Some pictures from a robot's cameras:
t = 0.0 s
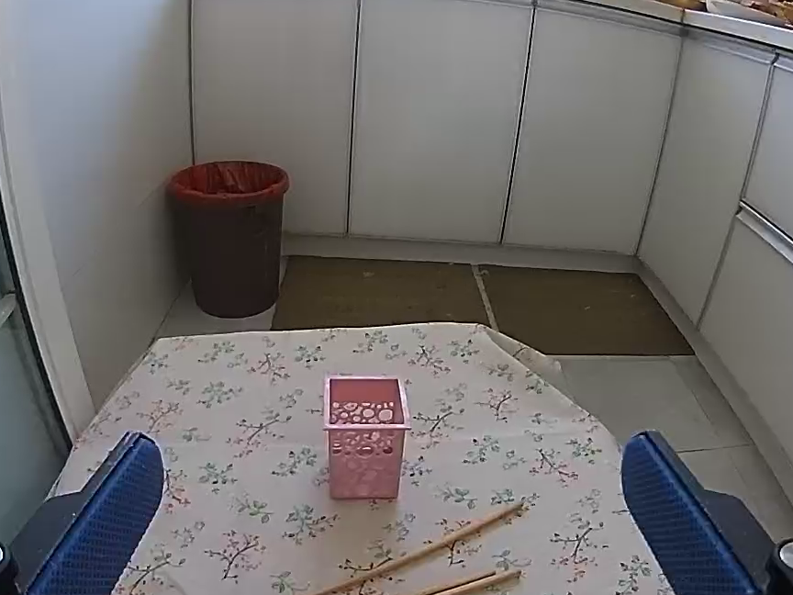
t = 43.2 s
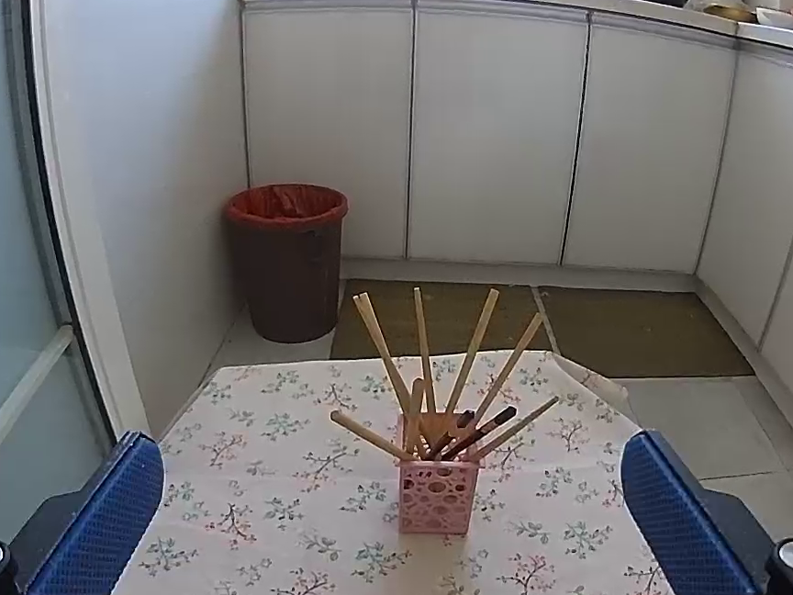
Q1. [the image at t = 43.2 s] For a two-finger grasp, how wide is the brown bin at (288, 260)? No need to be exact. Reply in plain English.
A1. The brown bin at (288, 260) is approximately 247 mm in width.

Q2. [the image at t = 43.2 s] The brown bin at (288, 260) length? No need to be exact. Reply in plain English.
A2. Along its longest axis, the brown bin at (288, 260) measures 376 mm.

